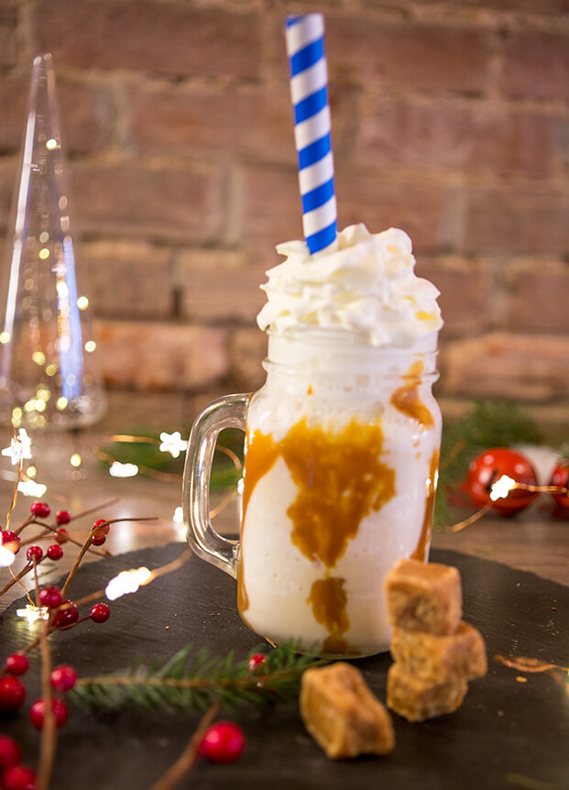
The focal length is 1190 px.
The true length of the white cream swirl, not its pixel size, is 78 millimeters.
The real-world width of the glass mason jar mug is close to 113 millimeters.
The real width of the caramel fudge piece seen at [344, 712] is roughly 29 millimeters.
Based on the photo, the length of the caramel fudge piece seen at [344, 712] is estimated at 44 millimeters.
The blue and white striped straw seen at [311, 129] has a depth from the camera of 523 millimeters.
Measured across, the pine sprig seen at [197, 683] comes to 28 millimeters.
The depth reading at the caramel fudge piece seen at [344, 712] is 456 millimeters.
